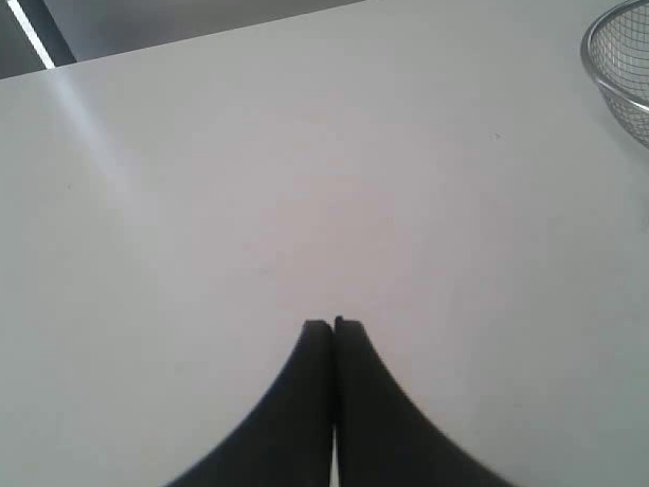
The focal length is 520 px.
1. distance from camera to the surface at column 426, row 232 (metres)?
0.332
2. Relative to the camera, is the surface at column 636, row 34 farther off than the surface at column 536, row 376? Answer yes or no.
yes
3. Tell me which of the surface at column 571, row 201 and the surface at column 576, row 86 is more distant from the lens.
surface at column 576, row 86
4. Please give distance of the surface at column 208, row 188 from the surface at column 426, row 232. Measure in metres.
0.184
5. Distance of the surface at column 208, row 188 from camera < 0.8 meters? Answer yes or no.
yes
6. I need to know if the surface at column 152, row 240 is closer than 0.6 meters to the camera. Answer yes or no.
yes
